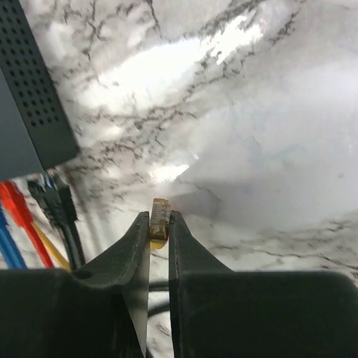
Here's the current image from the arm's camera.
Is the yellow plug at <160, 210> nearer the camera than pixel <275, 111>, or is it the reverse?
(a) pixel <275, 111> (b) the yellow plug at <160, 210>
a
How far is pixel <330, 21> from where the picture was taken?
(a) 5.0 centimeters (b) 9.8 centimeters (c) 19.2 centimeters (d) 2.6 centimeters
b
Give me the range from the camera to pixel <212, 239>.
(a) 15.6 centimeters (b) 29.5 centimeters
a
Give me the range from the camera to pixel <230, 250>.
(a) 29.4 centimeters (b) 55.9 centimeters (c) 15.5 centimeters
c
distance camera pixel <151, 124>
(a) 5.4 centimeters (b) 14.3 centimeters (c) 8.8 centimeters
b
